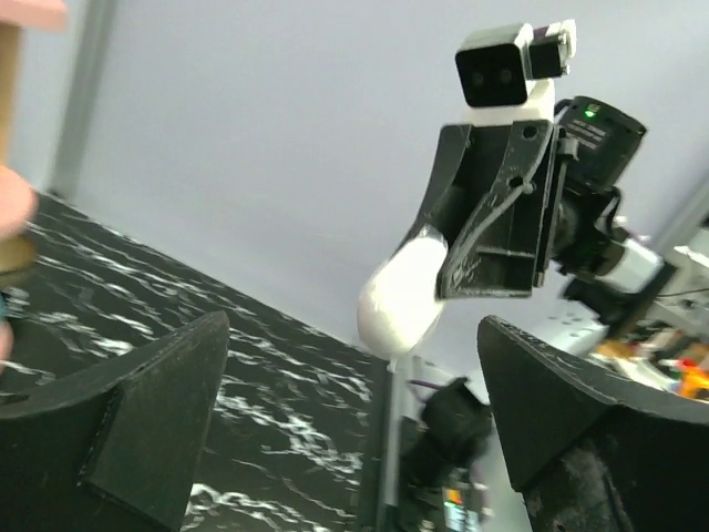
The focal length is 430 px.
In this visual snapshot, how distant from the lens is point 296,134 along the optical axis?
0.754 meters

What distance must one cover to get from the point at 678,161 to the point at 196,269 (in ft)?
2.777

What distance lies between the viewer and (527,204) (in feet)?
0.812

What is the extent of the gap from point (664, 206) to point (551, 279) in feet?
0.717

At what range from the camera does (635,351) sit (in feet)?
4.528

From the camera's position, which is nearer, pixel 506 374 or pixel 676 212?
pixel 506 374

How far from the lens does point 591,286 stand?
556 mm

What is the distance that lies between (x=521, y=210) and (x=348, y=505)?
41.3cm

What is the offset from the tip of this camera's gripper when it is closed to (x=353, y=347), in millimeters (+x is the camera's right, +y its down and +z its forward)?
(-2, 125, 657)

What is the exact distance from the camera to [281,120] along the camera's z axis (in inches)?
29.48

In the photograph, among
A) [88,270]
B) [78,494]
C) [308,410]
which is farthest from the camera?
[88,270]

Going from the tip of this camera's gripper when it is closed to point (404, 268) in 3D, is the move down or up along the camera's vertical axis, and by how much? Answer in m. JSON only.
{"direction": "up", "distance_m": 0.020}

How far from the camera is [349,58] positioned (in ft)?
2.305

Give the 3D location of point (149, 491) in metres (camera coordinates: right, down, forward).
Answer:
(-0.046, 0.049, 0.095)

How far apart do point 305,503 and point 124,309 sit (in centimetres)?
36.4

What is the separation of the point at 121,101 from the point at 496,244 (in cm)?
78.2

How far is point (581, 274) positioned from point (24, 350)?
58.2 cm

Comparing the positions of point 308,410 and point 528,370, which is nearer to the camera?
point 528,370

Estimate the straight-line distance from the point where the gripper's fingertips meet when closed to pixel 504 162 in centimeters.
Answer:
14.9

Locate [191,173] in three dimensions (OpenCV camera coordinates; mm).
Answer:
(-307, -180, 800)

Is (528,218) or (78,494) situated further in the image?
(528,218)

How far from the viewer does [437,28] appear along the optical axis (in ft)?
2.210

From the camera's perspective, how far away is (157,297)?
0.669 meters

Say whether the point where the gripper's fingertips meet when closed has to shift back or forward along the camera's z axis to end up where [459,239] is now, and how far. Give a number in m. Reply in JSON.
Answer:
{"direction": "forward", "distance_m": 0.063}

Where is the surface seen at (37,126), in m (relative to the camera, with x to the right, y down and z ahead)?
(-0.544, -0.244, 0.729)

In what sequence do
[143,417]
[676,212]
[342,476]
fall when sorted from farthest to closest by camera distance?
1. [676,212]
2. [342,476]
3. [143,417]

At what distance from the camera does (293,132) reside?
2.472 feet
